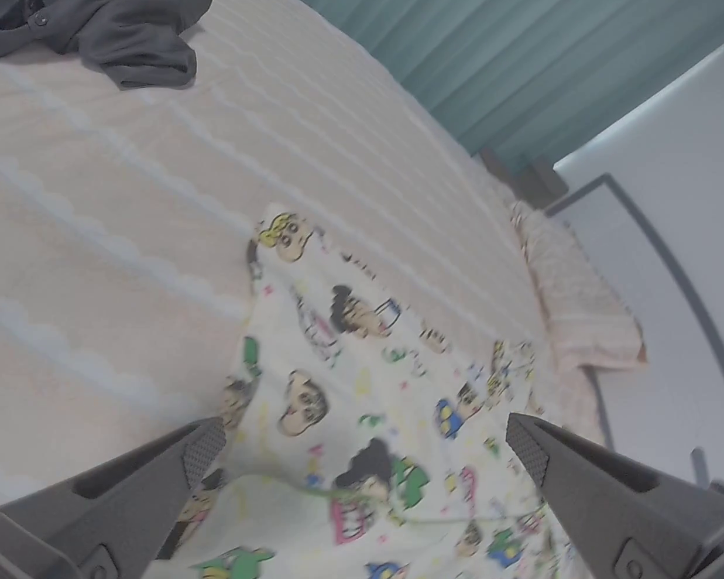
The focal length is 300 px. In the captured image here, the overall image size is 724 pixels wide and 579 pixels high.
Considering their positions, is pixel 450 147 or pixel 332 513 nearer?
pixel 332 513

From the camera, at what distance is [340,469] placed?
189 millimetres

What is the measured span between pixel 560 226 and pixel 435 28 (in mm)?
987

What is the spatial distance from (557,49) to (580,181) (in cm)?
64.7

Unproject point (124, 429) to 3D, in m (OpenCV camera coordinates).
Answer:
(-0.126, 0.076, 0.128)

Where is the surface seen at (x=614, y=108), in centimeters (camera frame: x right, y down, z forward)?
(133.5, -93.7, 112.9)

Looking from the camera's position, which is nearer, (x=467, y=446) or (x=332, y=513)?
(x=332, y=513)

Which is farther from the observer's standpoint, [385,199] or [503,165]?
[503,165]

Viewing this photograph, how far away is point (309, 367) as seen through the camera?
21.3 cm

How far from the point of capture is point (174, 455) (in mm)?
67

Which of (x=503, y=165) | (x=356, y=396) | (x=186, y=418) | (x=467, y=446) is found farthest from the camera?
(x=503, y=165)

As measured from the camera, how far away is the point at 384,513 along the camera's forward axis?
193 millimetres

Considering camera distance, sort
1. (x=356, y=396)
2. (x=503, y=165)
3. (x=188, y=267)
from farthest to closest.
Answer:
1. (x=503, y=165)
2. (x=356, y=396)
3. (x=188, y=267)

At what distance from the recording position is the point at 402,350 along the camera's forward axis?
0.29 m

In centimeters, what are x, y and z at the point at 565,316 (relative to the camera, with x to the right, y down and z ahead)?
(54.0, 7.6, 70.9)

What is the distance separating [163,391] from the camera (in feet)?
0.50

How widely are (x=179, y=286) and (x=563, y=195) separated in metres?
1.63

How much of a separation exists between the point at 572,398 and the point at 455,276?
530 millimetres

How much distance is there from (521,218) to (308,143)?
2.820 ft

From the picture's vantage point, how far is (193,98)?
0.26 meters

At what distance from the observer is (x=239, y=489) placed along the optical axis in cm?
14.1

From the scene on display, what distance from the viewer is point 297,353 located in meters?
0.21

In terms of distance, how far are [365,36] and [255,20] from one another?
0.84m
